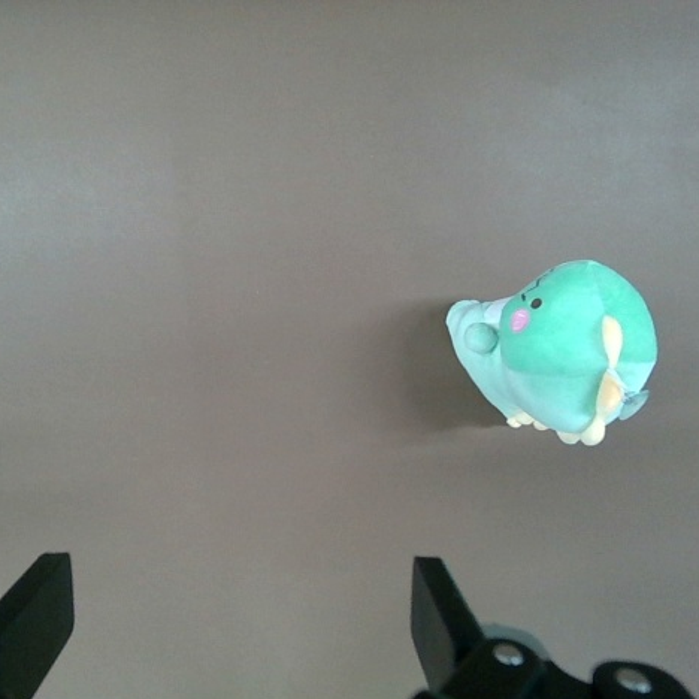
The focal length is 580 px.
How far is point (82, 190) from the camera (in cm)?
54.9
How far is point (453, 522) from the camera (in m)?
0.60
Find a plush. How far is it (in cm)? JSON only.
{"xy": [559, 354], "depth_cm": 39.7}
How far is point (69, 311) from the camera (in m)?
0.57
